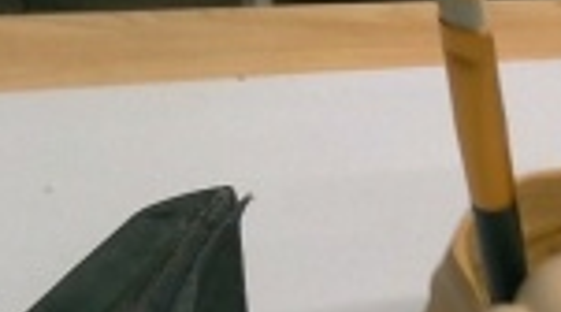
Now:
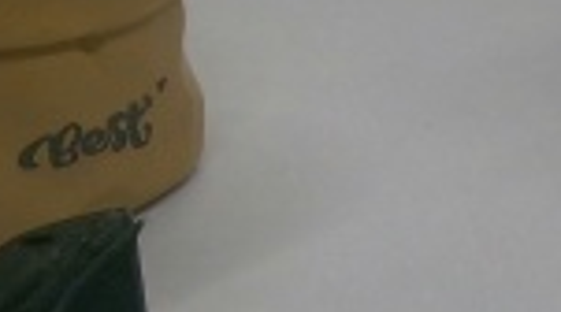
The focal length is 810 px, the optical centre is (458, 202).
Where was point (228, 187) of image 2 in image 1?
out of view
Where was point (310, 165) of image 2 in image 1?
out of view
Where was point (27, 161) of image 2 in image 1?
out of view
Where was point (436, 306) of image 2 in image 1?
out of view
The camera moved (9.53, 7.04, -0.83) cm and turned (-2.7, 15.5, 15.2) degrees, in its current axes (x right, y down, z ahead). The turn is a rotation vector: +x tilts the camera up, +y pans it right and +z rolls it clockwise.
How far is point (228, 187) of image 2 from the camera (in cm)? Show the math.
Match in image 1: out of view, so can't triangulate
Depth ~ 23.7 cm
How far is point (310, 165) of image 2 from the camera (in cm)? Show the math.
Match in image 1: out of view, so can't triangulate
Depth ~ 25.0 cm
